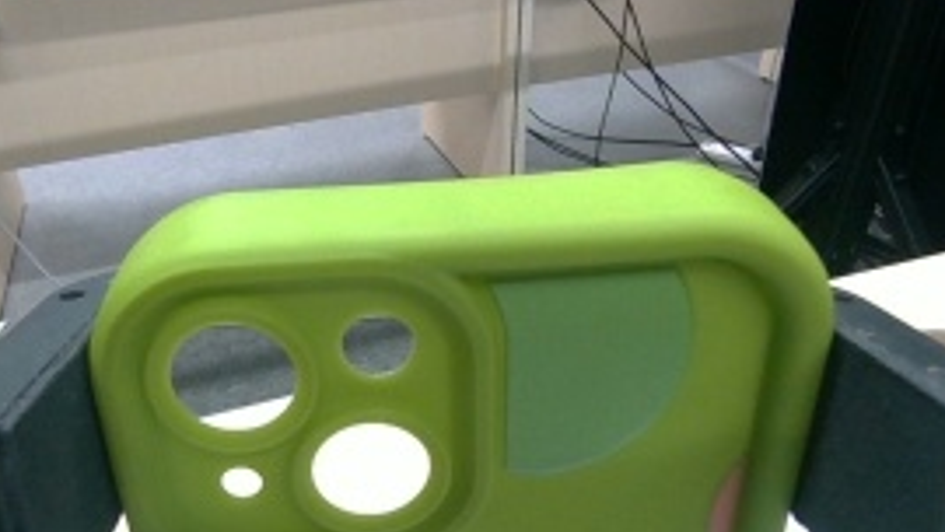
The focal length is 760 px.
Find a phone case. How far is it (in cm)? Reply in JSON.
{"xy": [498, 505], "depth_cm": 7.9}
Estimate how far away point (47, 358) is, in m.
0.07
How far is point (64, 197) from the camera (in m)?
2.06
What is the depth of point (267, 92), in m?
1.54
